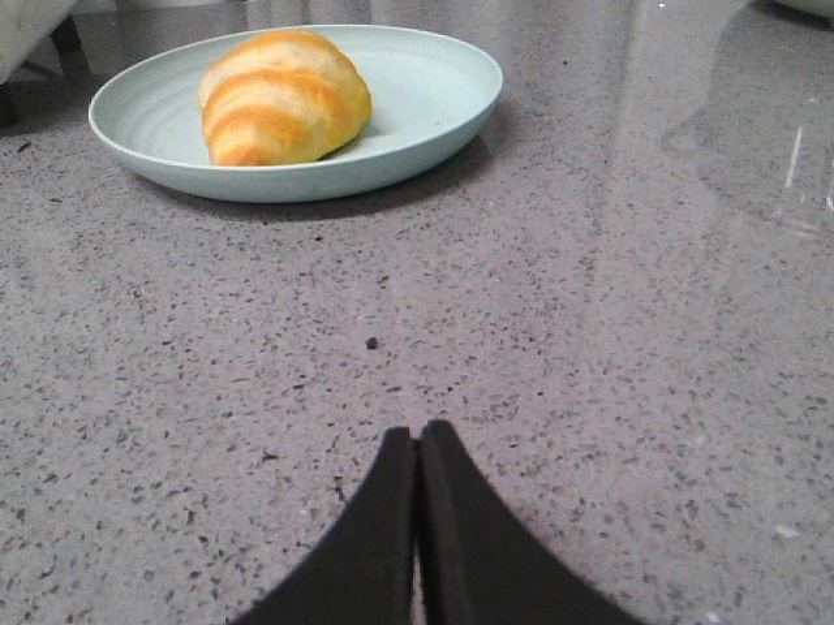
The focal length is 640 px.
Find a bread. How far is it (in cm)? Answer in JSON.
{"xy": [284, 98], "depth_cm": 28.5}
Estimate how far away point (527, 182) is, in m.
0.290
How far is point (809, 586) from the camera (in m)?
0.139
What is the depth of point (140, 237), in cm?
26.2
